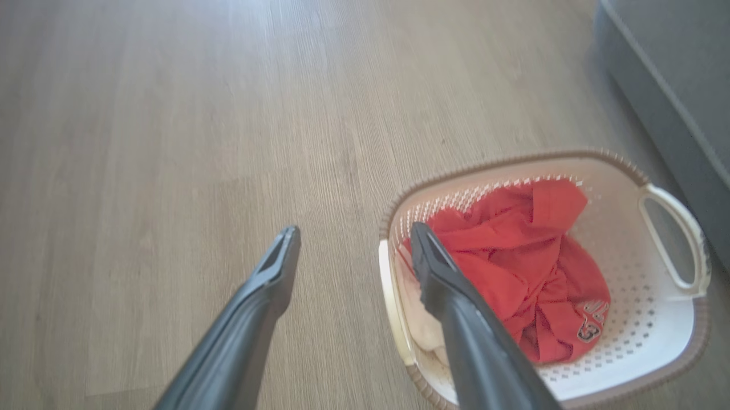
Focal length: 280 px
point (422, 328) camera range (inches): 13.5
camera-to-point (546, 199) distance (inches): 12.6
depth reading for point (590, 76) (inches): 20.2
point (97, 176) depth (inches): 21.3
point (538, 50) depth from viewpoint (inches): 21.3
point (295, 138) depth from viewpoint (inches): 20.7
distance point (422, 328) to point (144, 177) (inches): 22.2
